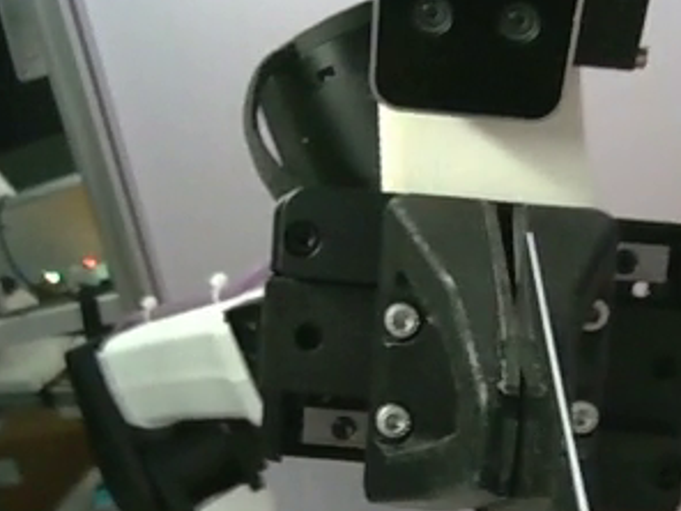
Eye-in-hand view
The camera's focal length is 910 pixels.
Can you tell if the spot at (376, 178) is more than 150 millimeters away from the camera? yes
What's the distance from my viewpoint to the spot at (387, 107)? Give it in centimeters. 20.3 centimeters
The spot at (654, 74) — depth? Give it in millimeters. 620 millimeters
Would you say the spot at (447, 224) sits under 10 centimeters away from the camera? no
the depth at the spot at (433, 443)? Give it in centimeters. 16.8 centimeters
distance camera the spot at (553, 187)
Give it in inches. 7.9 inches
